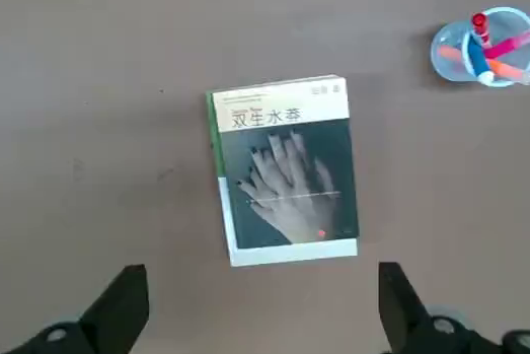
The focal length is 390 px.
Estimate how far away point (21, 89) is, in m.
0.532
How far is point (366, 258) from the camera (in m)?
0.579
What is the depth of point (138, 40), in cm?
52.8
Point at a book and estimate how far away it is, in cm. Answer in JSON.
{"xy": [279, 133], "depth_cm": 49.6}
